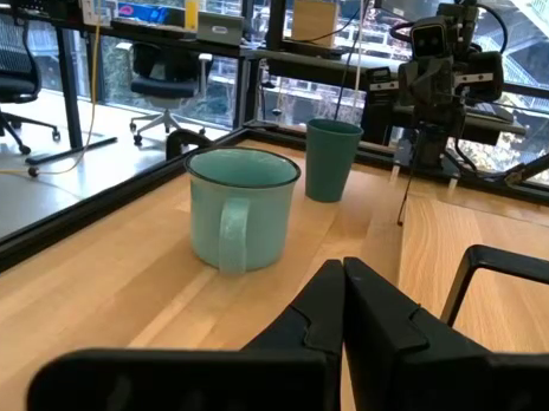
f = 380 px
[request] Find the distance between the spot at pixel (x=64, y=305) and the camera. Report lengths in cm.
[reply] 32.3 cm
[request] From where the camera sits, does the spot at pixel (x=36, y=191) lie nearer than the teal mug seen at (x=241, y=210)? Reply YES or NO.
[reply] NO
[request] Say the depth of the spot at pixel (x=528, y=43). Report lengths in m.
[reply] 2.023 m
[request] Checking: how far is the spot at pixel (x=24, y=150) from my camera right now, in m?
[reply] 2.381 m
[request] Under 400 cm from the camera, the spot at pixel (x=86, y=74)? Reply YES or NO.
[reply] YES
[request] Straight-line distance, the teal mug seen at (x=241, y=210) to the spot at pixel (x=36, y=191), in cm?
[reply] 216.7 cm
